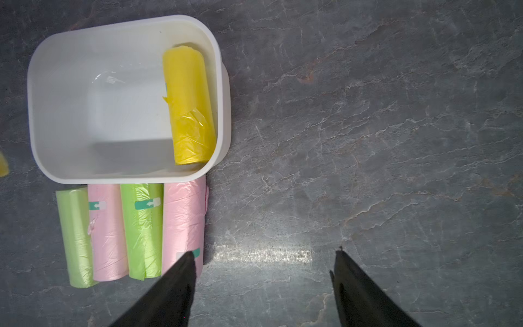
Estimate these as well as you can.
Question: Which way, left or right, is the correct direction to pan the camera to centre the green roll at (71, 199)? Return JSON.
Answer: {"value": "left"}

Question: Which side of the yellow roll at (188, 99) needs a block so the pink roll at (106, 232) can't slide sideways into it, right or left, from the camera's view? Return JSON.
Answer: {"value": "left"}

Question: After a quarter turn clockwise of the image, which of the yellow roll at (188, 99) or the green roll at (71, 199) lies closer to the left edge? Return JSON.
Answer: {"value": "the green roll"}

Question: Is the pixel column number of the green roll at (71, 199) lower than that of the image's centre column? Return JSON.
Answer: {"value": "yes"}

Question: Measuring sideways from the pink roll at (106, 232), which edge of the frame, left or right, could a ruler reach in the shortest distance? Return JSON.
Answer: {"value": "left"}

